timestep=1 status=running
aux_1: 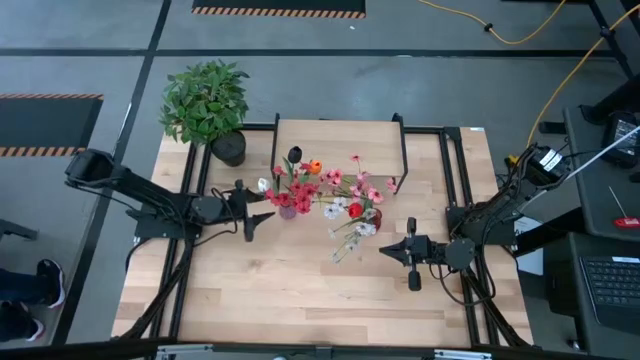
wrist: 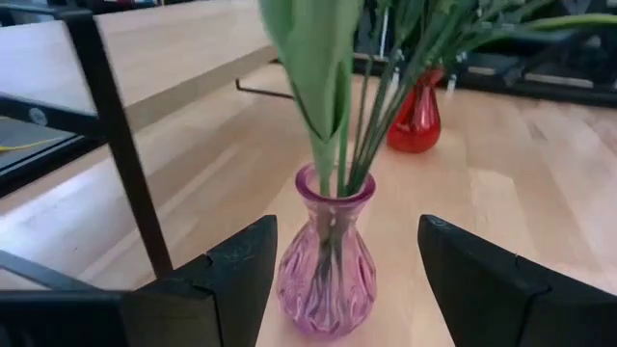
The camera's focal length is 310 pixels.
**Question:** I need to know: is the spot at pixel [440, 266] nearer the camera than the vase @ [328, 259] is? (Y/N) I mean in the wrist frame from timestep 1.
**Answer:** Y

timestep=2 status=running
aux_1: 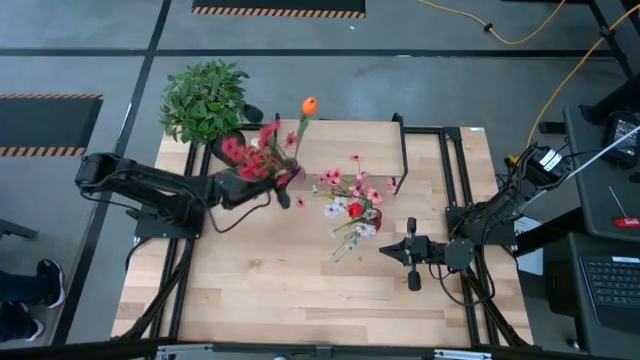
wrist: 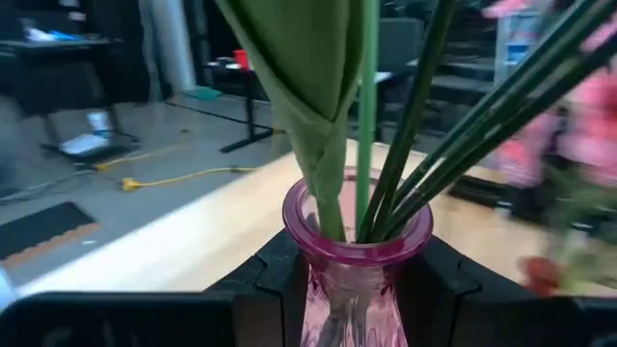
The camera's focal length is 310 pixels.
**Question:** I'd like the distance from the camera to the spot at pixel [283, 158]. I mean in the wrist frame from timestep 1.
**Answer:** 381 mm

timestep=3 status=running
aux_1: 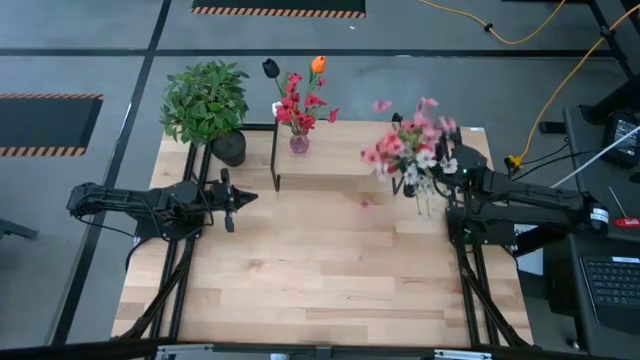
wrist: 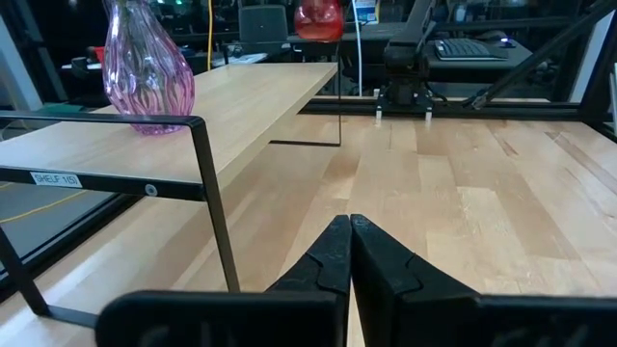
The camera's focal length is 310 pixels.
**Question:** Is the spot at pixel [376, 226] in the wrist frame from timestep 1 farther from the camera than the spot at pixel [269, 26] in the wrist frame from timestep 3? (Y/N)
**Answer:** N

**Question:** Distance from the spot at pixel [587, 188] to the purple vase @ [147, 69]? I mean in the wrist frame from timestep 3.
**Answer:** 531 mm

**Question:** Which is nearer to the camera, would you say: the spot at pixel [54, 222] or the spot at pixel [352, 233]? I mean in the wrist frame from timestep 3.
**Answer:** the spot at pixel [352, 233]

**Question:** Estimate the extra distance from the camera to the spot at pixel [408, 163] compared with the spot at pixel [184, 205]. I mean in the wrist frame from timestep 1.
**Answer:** 78 mm

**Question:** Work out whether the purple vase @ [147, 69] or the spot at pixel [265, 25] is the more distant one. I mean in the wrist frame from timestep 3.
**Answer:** the spot at pixel [265, 25]

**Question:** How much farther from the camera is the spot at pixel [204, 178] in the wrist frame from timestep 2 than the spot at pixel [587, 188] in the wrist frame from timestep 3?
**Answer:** 2192 mm

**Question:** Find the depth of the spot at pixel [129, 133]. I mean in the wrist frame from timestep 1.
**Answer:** 123 mm

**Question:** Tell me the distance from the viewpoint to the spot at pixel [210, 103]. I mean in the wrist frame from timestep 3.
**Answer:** 314 mm

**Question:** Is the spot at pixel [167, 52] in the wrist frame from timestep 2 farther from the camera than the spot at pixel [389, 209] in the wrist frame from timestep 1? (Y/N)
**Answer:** Y

